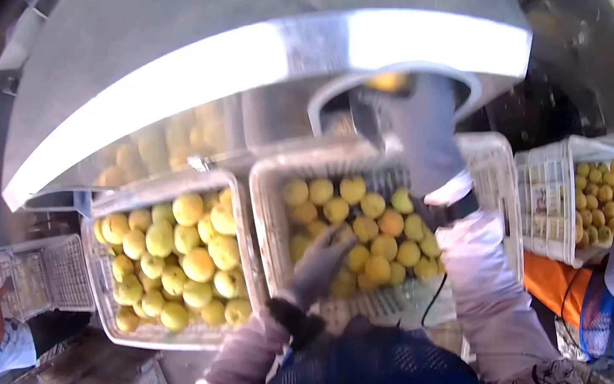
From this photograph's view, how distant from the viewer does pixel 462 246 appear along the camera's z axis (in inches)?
10.12

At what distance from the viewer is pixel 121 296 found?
510mm

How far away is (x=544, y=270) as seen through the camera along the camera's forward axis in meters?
0.492

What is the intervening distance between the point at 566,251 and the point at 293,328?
68.4 centimetres

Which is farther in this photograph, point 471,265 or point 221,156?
point 221,156

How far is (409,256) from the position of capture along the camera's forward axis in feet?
2.140

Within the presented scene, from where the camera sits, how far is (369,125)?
37.6 centimetres

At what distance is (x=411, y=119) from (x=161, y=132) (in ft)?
1.790

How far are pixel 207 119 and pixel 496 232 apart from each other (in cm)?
56.6

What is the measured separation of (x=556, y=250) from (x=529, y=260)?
12.7cm

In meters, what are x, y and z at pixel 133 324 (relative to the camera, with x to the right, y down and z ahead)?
(-0.506, 0.336, 0.545)

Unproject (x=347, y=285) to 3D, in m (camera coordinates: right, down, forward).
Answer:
(0.100, 0.238, 0.634)

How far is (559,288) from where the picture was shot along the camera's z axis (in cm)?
41.3

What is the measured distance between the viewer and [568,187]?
1.351 feet

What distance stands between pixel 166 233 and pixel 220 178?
0.191 metres

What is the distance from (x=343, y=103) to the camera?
1.252 ft

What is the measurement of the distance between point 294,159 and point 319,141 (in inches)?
2.09

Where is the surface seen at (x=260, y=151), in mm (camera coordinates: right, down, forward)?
(-87, -74, 474)

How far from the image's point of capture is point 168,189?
0.505 meters
